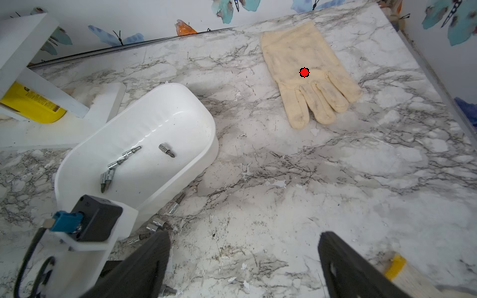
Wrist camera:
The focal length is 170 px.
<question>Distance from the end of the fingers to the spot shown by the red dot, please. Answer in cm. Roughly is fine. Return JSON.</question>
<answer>{"estimate_cm": 32}</answer>
